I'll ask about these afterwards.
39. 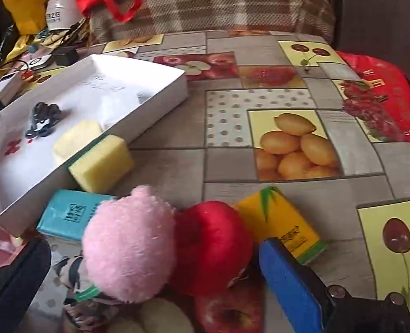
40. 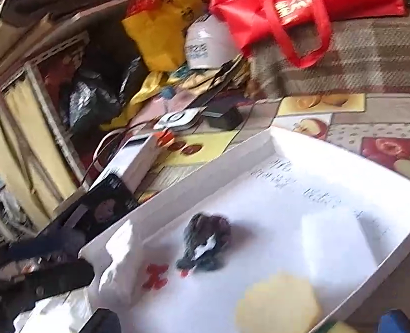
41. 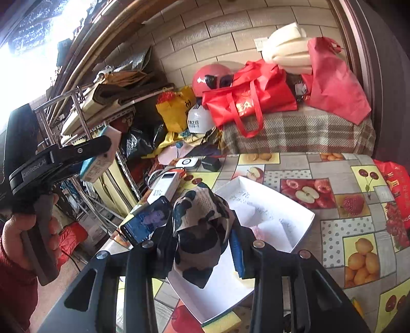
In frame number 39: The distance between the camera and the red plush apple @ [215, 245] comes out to 149 millimeters.
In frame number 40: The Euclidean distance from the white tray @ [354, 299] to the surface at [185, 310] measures 156 millimeters.
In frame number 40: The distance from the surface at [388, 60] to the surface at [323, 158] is 350 millimeters.
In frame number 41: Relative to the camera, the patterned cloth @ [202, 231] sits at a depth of 92 millimeters.
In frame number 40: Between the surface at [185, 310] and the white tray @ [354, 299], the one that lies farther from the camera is the surface at [185, 310].
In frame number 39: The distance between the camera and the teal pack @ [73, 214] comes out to 194 millimeters.
